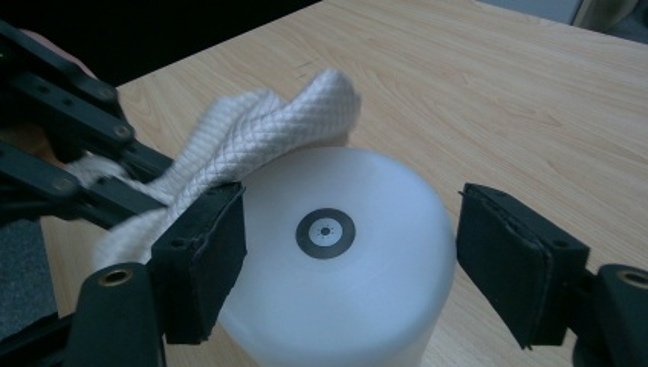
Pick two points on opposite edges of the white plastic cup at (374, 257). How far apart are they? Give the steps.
Real size ≈ 5.7 cm
Edge pixels: (248, 257), (454, 257)
Apparent size = 454 - 248 = 206 px
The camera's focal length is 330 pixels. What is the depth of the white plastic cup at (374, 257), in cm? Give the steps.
Distance = focal length * real size / apparent size = 330 * 5.7 / 206 = 9.1 cm
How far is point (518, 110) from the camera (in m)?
0.315
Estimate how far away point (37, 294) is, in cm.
93.5
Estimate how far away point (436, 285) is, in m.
0.085
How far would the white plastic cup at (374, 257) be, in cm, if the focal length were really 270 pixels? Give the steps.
Distance = focal length * real size / apparent size = 270 * 5.7 / 206 = 7.5 cm
